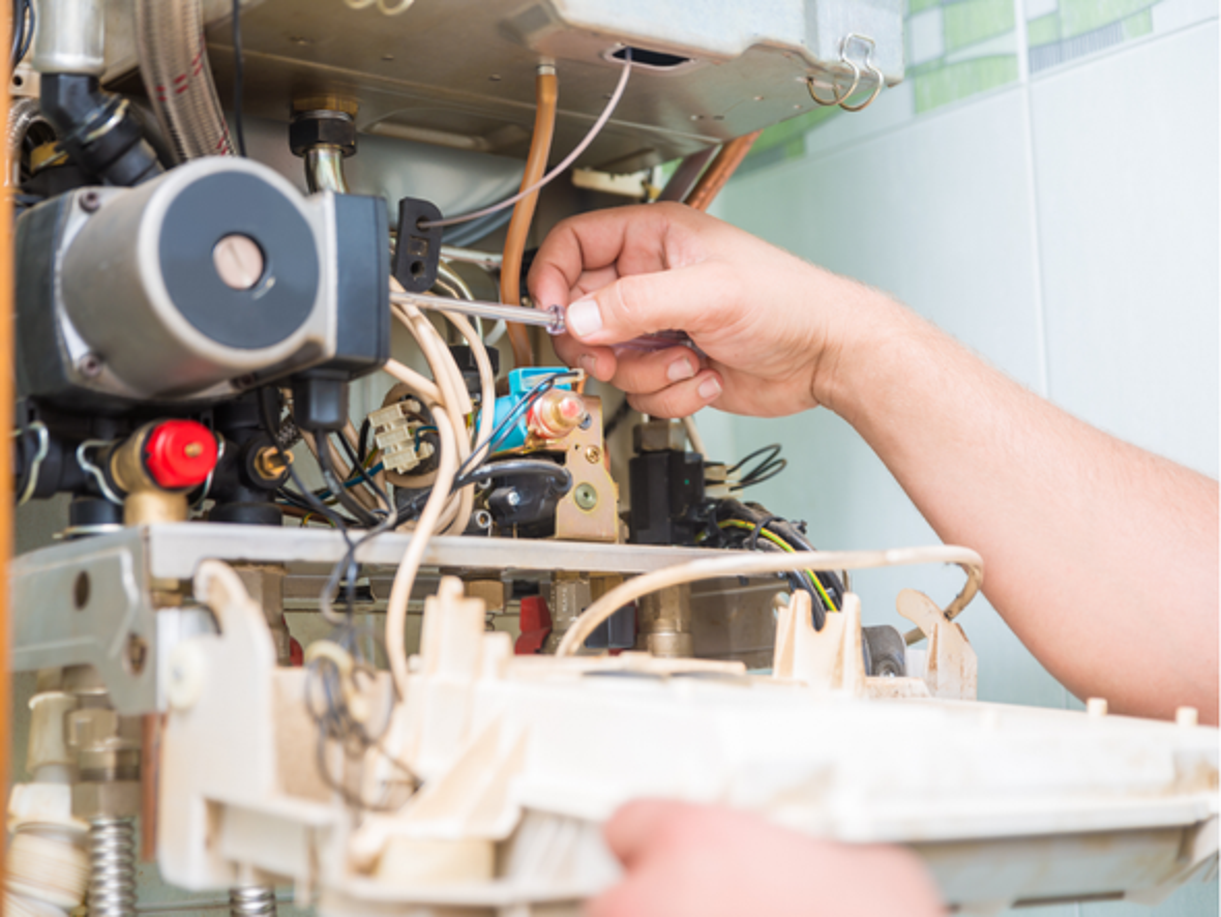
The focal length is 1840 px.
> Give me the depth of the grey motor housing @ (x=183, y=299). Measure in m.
Approx. 0.752 m.
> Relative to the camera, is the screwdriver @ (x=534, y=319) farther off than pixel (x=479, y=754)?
Yes.
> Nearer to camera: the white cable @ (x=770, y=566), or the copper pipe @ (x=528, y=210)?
The white cable.
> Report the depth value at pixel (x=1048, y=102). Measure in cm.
Approx. 136.0 cm.
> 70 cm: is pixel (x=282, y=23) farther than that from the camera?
Yes.
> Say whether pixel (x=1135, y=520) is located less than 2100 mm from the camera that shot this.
Yes.
